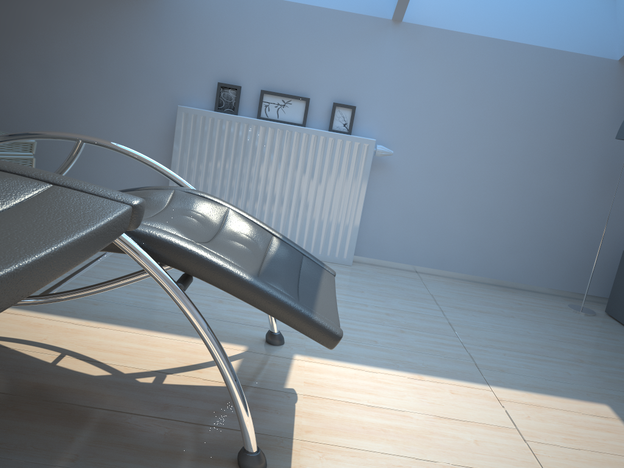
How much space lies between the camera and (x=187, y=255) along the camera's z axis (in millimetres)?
1288

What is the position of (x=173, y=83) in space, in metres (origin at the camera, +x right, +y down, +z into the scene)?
(-0.84, -0.92, 3.30)

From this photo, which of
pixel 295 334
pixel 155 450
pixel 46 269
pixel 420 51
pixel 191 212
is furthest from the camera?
pixel 420 51

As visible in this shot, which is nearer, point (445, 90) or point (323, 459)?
point (323, 459)

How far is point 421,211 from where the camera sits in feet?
11.3

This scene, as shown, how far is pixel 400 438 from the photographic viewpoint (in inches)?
62.8

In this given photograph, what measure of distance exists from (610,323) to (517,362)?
46.9 inches

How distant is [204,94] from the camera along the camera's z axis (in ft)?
10.9

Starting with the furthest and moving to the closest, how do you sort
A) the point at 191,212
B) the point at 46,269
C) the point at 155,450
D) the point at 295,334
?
1. the point at 295,334
2. the point at 191,212
3. the point at 155,450
4. the point at 46,269

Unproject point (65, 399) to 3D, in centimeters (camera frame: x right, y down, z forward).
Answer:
(-68, 46, 150)

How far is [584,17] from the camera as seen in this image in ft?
10.9

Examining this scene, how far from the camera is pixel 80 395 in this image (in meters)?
1.53

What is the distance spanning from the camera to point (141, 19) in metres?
3.22

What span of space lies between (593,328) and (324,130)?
1889 millimetres

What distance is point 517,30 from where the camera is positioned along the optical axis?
326 centimetres

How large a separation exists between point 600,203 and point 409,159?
125 cm

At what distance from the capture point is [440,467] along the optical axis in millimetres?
1489

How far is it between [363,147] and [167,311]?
1.61 metres

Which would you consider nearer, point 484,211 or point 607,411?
point 607,411

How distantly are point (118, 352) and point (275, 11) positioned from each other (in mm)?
2255

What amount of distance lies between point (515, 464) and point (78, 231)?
1415mm

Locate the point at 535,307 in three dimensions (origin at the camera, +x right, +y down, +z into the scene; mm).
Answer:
(1324, 435, 3204)

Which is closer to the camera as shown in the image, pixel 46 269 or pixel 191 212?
pixel 46 269
